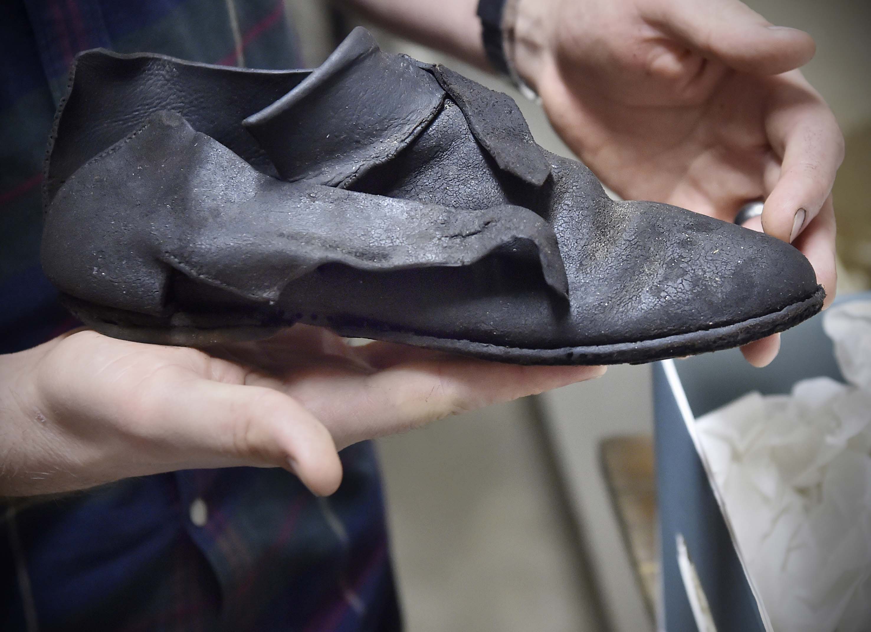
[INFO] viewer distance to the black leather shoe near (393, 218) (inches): 11
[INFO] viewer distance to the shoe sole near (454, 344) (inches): 12
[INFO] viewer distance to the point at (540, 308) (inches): 11
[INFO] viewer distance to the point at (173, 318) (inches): 12
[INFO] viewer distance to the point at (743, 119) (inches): 15
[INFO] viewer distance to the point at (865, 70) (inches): 12
